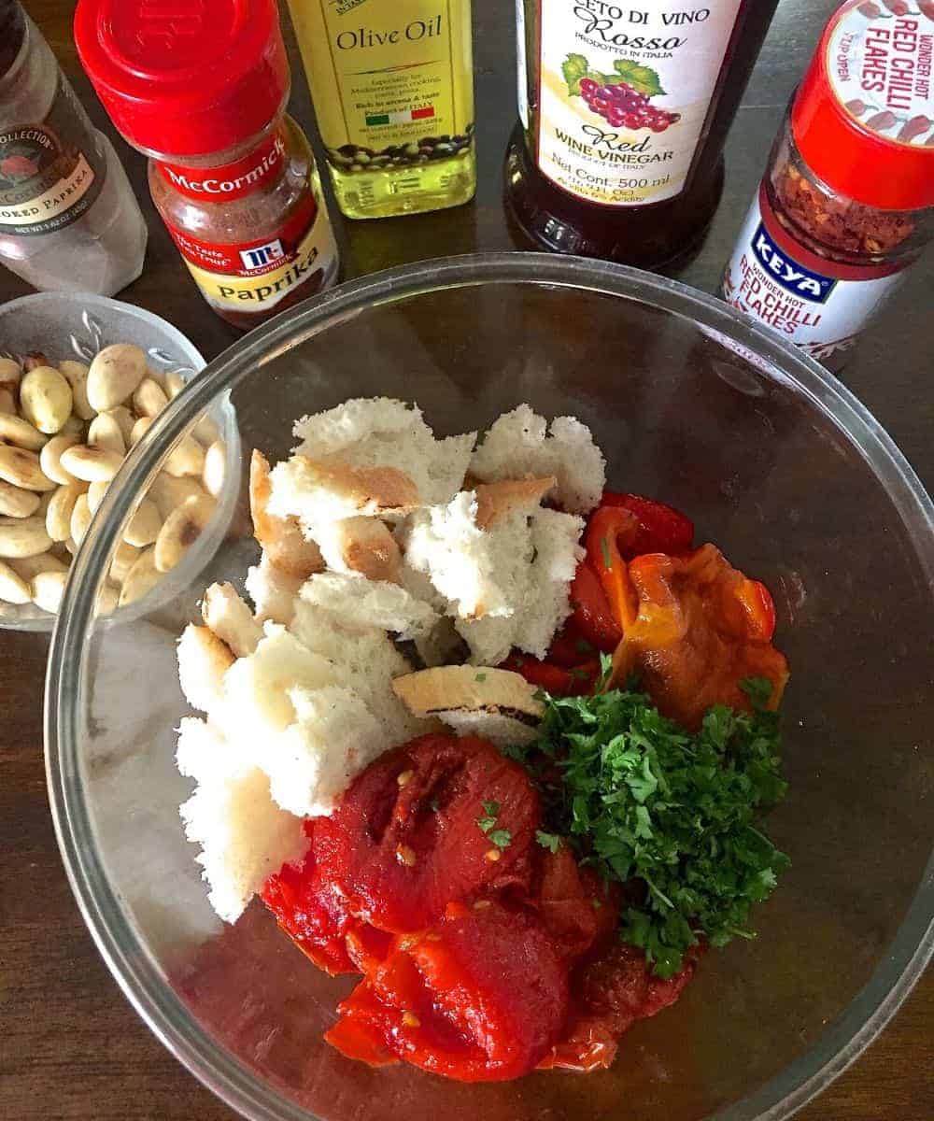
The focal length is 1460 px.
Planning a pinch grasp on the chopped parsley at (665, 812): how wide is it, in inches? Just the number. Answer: 2
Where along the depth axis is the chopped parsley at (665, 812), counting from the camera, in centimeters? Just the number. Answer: 33
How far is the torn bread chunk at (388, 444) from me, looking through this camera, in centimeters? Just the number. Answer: 36
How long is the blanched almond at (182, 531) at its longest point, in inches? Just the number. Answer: 1
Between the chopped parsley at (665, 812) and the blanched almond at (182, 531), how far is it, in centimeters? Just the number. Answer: 14
